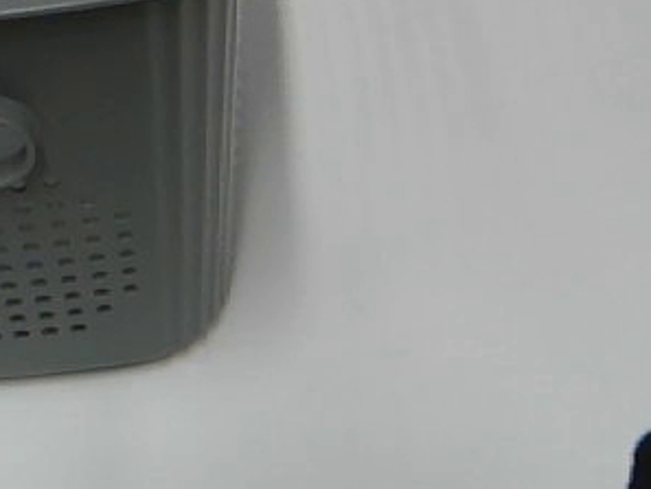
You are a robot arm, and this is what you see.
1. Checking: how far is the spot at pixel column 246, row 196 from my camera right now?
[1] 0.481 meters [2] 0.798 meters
1
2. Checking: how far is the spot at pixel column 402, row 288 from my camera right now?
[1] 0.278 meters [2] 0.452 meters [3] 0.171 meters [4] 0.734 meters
2
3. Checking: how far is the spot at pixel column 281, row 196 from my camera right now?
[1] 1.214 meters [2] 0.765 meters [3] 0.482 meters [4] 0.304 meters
3
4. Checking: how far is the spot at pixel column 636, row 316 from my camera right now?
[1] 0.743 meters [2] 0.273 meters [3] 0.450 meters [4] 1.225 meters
3
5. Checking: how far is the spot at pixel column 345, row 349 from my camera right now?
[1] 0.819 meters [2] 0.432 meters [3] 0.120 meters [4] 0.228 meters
2
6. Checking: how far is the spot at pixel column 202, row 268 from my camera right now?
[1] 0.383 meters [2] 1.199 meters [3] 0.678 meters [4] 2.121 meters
1
